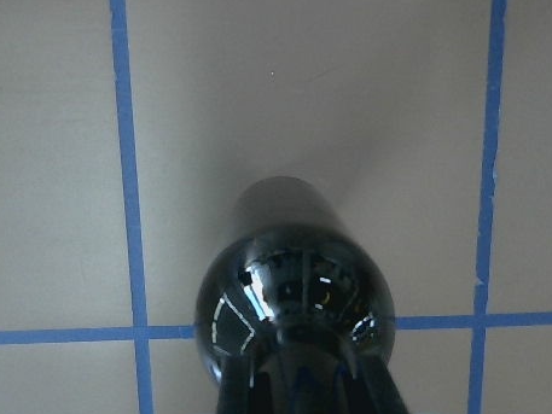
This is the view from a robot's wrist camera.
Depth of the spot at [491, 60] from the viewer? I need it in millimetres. 363 millimetres
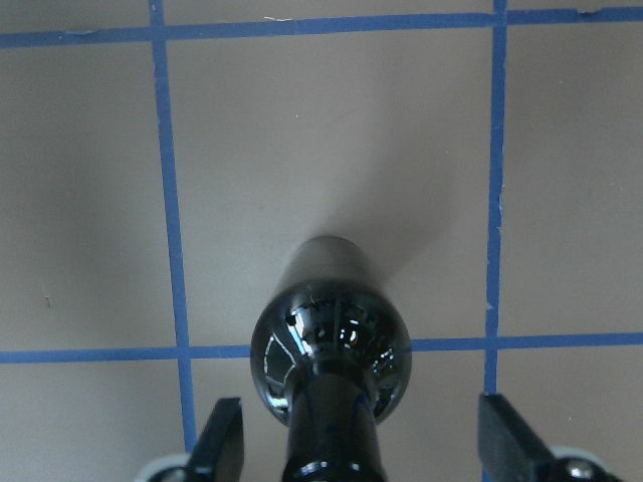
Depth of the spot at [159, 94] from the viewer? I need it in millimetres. 337 millimetres
